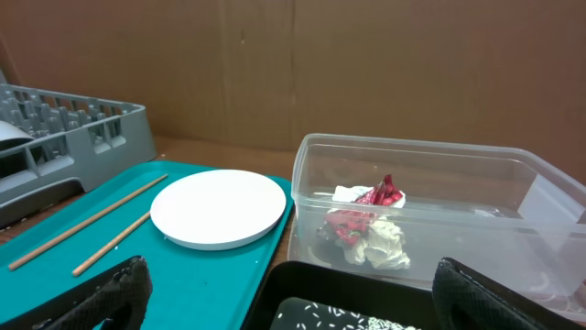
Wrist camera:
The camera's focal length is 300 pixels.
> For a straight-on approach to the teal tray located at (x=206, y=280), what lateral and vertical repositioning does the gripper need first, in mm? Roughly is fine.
91 mm to the left, then 176 mm down
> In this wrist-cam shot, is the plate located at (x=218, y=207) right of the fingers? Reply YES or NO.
NO
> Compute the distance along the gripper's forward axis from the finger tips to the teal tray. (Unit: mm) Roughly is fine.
about 165 mm
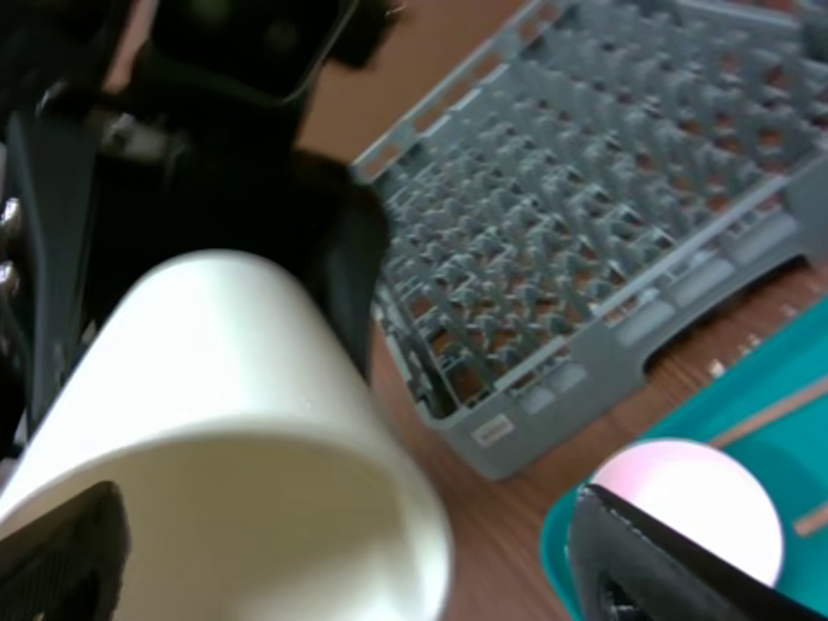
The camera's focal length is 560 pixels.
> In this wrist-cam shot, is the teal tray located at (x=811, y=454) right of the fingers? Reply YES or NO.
YES
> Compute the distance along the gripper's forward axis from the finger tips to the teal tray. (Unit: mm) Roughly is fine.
about 233 mm
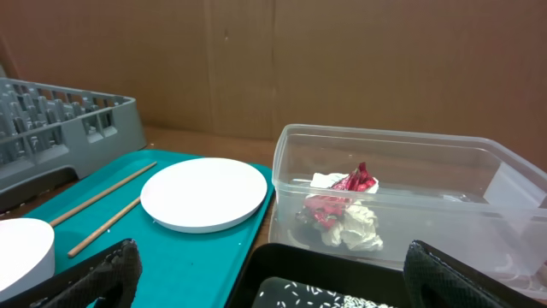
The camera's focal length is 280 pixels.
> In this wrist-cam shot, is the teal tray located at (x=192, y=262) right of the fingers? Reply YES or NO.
NO
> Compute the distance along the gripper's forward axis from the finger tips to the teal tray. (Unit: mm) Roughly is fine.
about 165 mm
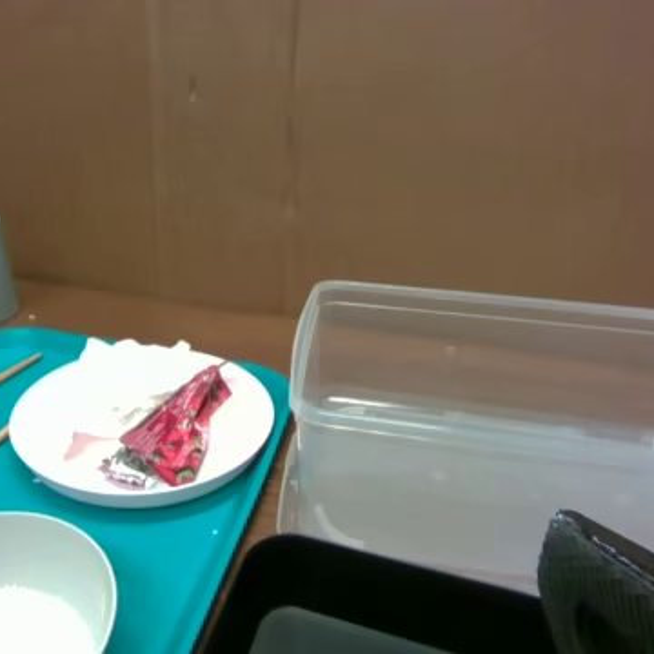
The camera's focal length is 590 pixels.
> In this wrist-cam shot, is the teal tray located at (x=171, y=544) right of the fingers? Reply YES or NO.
NO
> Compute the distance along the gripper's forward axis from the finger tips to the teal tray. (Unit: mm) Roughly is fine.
about 183 mm
